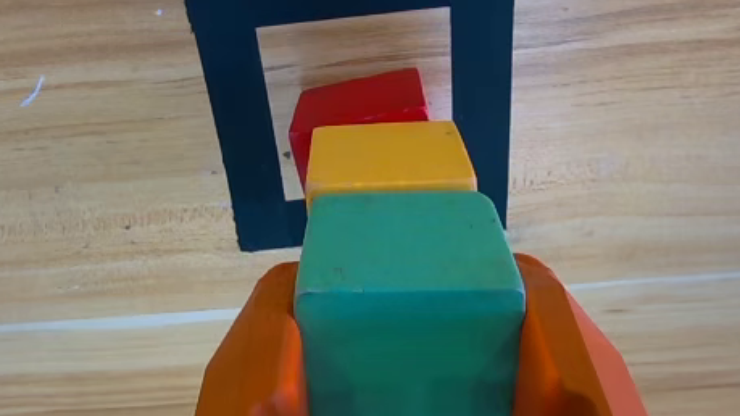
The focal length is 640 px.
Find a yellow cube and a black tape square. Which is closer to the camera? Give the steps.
Yellow cube: pixel (389, 158), depth ≈ 15.0 cm
Black tape square: pixel (484, 63), depth ≈ 20.8 cm
Compare the depths: 15.0 < 20.8
Answer: yellow cube
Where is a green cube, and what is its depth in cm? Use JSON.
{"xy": [407, 315], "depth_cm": 11.3}
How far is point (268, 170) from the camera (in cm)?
22.8
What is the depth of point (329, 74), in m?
0.210
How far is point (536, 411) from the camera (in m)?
0.109
